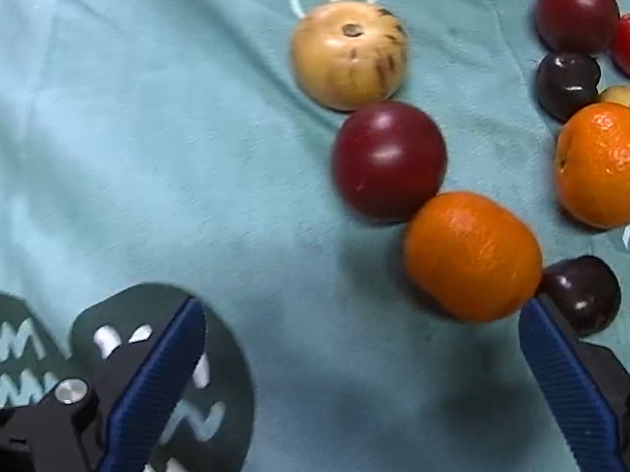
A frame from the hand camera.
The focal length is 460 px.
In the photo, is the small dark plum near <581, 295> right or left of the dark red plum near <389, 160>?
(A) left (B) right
B
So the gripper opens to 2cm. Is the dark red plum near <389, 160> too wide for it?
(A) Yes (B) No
A
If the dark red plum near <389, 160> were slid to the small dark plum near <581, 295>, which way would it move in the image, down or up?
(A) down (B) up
A
